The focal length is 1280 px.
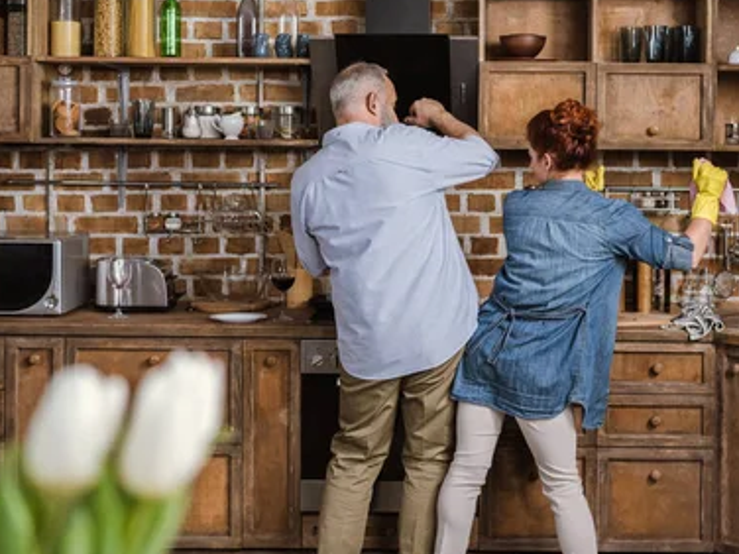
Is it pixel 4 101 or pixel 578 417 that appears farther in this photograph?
pixel 4 101

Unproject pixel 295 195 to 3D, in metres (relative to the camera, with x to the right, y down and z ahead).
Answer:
(-0.23, -0.25, 3.93)

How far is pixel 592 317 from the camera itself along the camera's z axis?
12.7 feet

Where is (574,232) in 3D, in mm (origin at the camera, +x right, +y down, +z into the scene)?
(610, -131, 3780)

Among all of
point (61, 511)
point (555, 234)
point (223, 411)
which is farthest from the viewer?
point (223, 411)

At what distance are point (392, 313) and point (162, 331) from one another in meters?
1.01

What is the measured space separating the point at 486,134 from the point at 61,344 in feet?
5.54

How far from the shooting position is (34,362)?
14.8 feet

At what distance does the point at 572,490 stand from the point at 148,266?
1771 mm

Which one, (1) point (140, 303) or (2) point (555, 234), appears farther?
(1) point (140, 303)

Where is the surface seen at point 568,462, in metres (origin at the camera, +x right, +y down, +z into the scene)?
(0.61, 0.57, 3.92)

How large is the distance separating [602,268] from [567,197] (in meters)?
0.24

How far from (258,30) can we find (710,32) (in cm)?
172

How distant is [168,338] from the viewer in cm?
448

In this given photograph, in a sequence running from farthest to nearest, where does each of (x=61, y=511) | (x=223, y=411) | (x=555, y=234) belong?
(x=223, y=411), (x=555, y=234), (x=61, y=511)

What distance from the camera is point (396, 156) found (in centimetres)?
378

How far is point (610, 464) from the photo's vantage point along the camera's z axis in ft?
14.4

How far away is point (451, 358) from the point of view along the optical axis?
3959 mm

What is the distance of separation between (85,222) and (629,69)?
2195 millimetres

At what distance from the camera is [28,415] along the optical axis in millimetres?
4514

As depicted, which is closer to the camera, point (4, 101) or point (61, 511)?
point (61, 511)

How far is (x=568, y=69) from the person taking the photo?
183 inches

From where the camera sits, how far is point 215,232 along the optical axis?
16.6 ft
